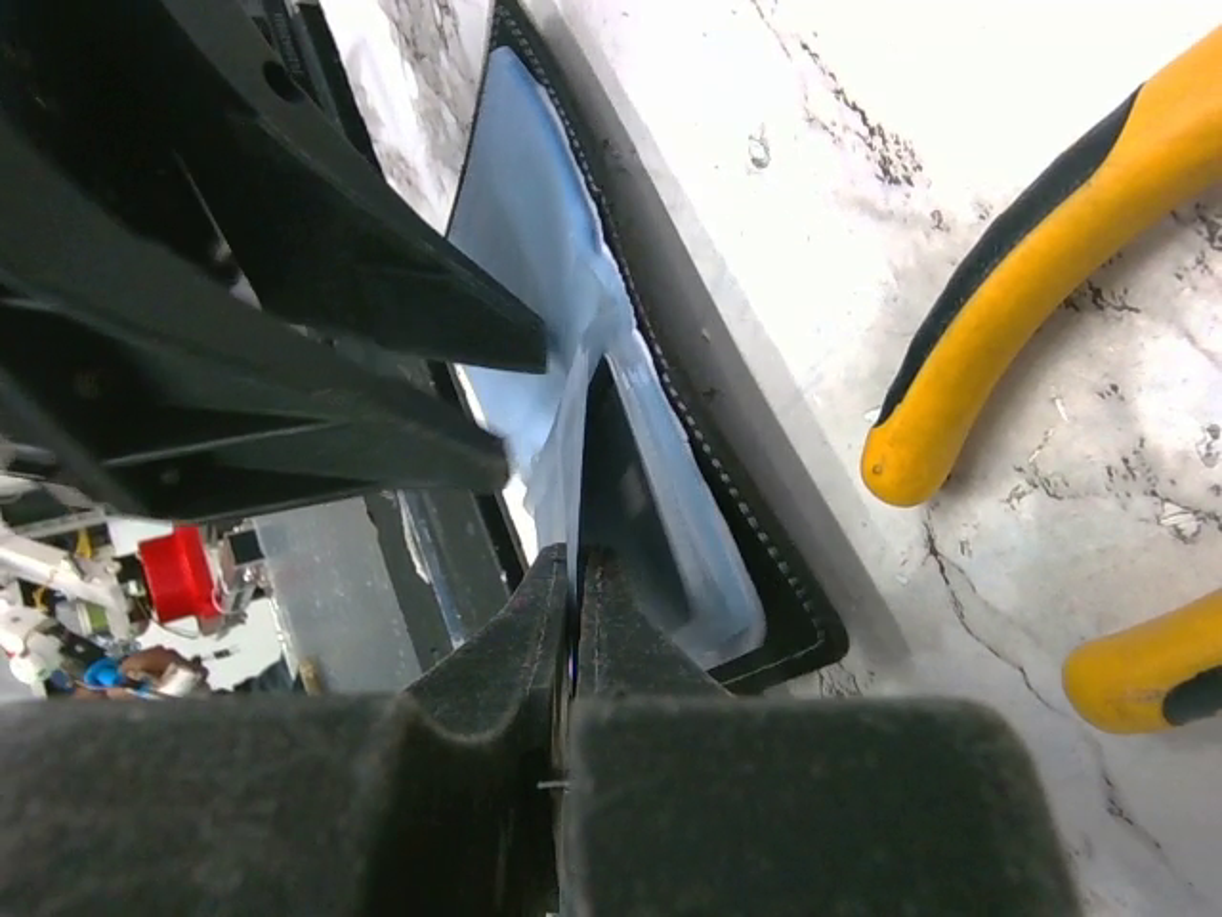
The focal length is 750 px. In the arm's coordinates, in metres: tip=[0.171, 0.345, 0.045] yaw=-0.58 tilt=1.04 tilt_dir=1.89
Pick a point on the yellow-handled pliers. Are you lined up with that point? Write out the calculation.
Yellow-handled pliers: at (1142, 679)
Spot straight below the gripper: (642, 544)
Offset right in the image ≈ 0.090 m
Offset up in the image ≈ 0.014 m, after correcting for the viewing angle (in raw pixels, the point is below the landing spot)
Image right, in the arm's axes = (cos(yaw), sin(yaw)) = (cos(-0.58), sin(-0.58)) = (0.836, -0.548)
Image up, in the arm's axes = (-sin(yaw), cos(yaw)) = (0.548, 0.836)
Move = offset right × image right + offset up × image up = 0.090 × (0.836, -0.548) + 0.014 × (0.548, 0.836) = (0.083, -0.038) m
New position = tip + move = (0.171, 0.345) + (0.083, -0.038) = (0.254, 0.307) m
Distance to move = √(0.083² + (-0.038)²) = 0.091 m
Lined up (within 0.02 m)? 0.091 ≥ 0.02, so no
